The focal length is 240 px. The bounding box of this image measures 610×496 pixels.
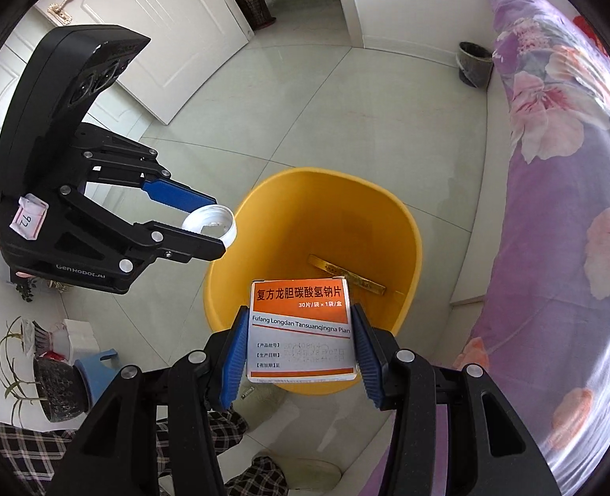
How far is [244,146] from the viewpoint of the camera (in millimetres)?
813

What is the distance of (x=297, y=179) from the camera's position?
27.4cm

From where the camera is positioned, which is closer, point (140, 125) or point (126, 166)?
point (126, 166)

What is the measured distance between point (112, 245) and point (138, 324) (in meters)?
0.90

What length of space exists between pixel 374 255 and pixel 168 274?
703 mm

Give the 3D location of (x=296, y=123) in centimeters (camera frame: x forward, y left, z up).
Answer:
(77.9, 3.1, 44.1)

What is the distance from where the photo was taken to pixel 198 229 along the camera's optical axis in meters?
0.17

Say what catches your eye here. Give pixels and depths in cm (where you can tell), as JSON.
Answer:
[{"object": "dark pot", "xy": [61, 388]}, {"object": "blue stool", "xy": [97, 368]}, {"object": "small dark bin", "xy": [475, 65]}, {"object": "orange-and-white pill box", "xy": [302, 329], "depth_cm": 10.5}, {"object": "tiled floor", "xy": [304, 120], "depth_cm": 77.5}]

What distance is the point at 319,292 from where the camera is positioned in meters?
0.12

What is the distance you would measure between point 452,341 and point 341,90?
2.911ft

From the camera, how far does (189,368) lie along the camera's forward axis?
6.7 centimetres

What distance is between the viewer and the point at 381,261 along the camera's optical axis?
1.198 feet

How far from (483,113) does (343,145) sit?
564 mm

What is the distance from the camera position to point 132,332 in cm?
73.7

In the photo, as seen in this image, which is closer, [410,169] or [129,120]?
[410,169]

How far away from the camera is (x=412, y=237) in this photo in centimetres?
20.9

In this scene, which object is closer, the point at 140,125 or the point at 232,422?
the point at 232,422

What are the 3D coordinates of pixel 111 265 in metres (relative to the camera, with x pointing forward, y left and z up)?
(0.079, 0.083, -0.007)
